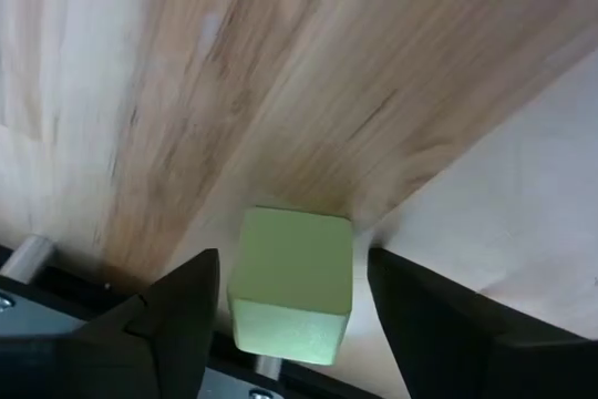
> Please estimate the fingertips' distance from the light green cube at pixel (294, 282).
23 mm
